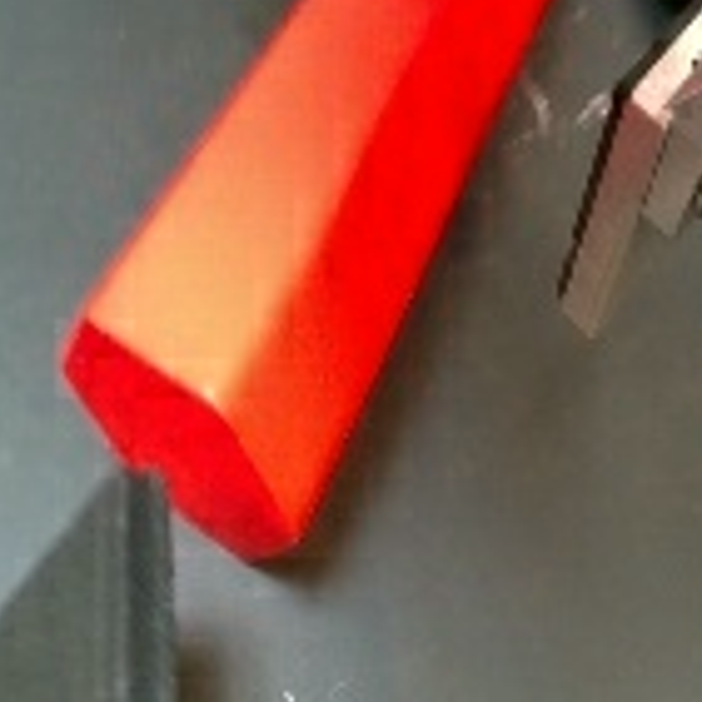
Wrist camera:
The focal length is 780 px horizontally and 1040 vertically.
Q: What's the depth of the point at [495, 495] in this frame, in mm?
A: 130 millimeters
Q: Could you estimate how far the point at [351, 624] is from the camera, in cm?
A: 12.0 centimeters
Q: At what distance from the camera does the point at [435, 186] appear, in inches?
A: 5.0 inches
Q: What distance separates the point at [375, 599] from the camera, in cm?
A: 12.2 centimeters
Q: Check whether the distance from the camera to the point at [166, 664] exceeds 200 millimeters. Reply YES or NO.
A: NO
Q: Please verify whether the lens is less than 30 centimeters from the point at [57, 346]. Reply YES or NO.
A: YES
